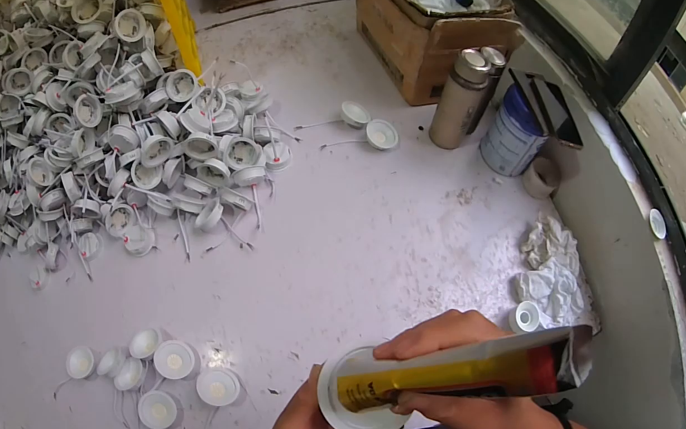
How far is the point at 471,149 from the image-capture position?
2.555ft

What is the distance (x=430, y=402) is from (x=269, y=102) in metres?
0.757

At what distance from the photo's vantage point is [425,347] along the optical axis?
162mm

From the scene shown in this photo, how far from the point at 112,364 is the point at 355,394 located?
554 millimetres

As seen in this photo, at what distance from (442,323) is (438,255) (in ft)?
1.681

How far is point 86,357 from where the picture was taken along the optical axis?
48.8 cm

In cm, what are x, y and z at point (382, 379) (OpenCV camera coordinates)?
(2.2, 8.1, 15.7)

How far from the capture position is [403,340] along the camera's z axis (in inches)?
6.87

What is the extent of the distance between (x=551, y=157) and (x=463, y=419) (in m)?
0.760

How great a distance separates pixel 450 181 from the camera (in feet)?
2.417

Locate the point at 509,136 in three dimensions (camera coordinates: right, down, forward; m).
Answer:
(0.362, -0.169, 0.662)

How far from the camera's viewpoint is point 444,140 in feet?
2.462

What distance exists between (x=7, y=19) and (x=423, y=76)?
1.081m

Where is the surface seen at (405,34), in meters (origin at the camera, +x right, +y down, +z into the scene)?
(0.151, -0.392, 0.672)

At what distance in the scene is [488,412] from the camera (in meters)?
0.160

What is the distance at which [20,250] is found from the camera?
57.5cm

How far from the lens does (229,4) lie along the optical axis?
99.6 cm

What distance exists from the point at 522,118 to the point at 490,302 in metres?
0.367
